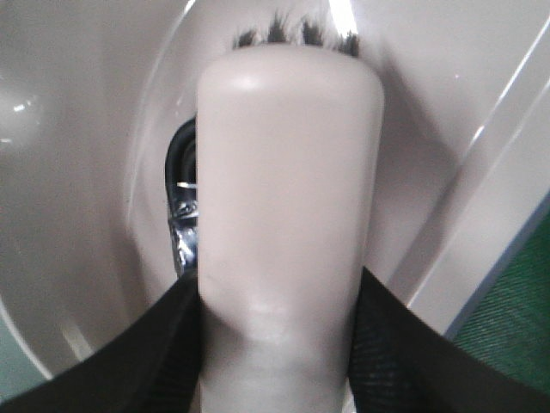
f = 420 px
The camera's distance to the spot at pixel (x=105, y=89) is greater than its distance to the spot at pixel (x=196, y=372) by 2 inches.
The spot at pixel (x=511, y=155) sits 6 inches from the camera.
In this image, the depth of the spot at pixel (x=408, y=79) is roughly 6 inches.
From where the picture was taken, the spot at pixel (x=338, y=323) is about 4 inches away.
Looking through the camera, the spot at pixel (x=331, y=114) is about 4 inches away.
